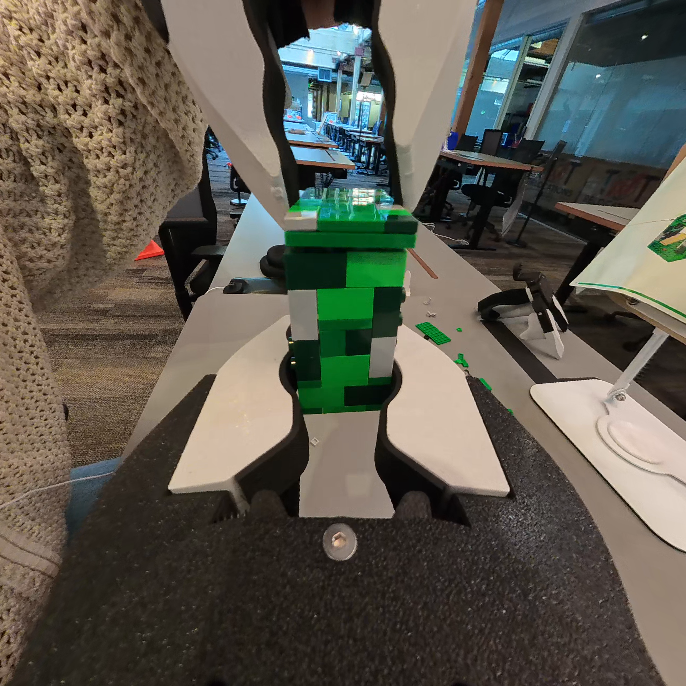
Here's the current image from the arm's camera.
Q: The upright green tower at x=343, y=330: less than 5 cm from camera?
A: No.
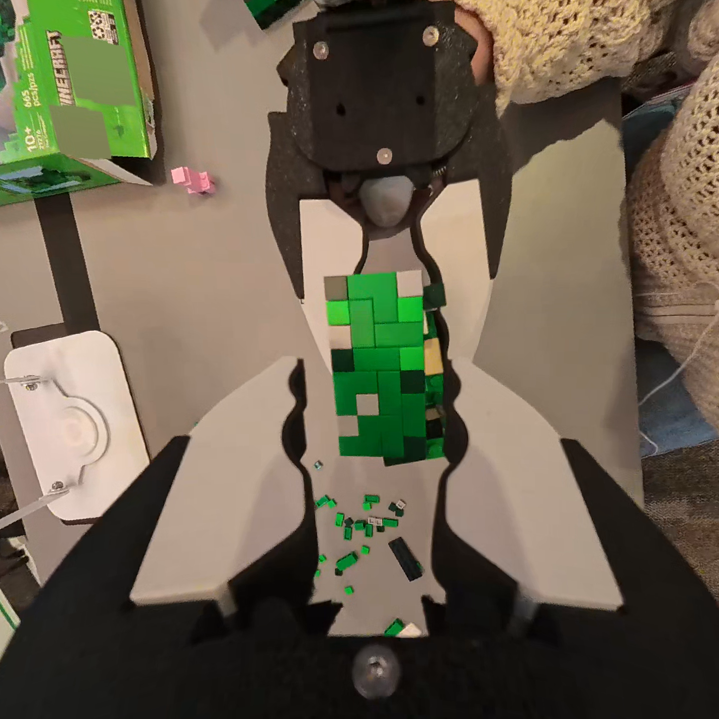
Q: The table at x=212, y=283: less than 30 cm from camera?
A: No.
